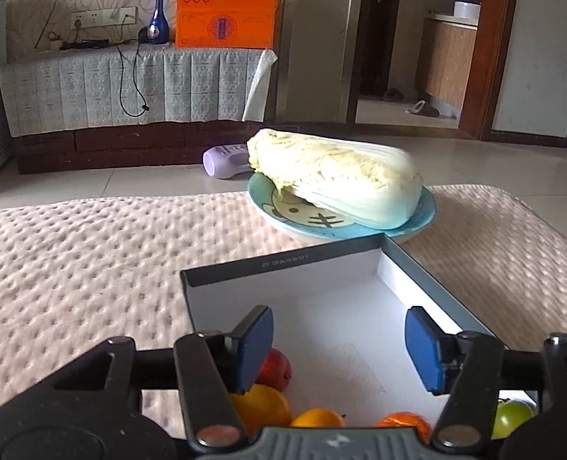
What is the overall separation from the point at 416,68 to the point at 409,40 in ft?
0.890

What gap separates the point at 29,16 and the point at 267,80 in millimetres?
1360

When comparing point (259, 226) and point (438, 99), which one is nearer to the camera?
point (259, 226)

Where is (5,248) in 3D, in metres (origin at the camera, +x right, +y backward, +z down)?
(-0.301, -0.362, 0.021)

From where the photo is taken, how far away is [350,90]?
2.115 metres

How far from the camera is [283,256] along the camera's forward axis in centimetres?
31.5

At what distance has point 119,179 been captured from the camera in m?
1.615

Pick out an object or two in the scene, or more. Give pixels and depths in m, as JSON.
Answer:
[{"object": "table", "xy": [40, 269], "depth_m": 0.344}, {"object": "blue plate", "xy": [426, 211], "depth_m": 0.416}, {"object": "napa cabbage", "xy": [341, 182], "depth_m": 0.401}]

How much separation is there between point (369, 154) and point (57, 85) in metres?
1.584

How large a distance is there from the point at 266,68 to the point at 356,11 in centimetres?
72.9

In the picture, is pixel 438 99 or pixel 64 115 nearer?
pixel 64 115

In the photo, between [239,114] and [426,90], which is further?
[426,90]

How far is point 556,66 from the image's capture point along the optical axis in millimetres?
2235

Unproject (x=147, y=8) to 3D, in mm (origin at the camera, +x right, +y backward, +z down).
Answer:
(-704, -1718, -1068)

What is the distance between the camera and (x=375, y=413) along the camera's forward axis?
0.762 ft

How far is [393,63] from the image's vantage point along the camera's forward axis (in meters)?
3.269

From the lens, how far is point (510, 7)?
1.965 meters

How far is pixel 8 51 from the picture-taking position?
162.8 cm
